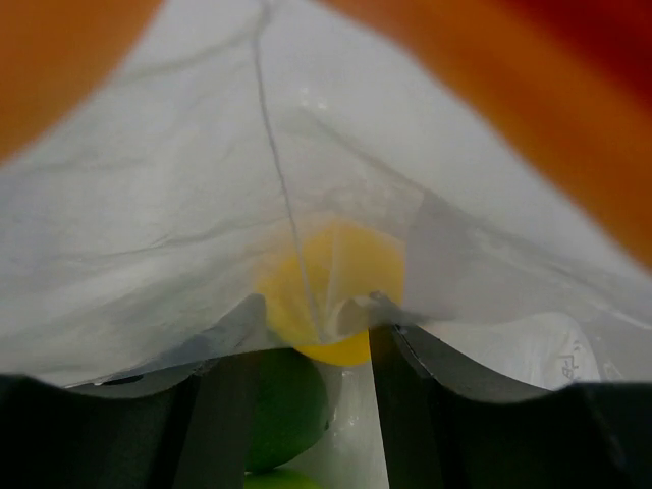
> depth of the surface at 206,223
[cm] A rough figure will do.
25 centimeters.
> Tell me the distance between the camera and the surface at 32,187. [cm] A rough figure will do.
27 centimeters.
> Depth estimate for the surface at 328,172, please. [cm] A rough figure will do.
25 centimeters.
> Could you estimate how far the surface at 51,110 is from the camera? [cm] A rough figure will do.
28 centimeters.
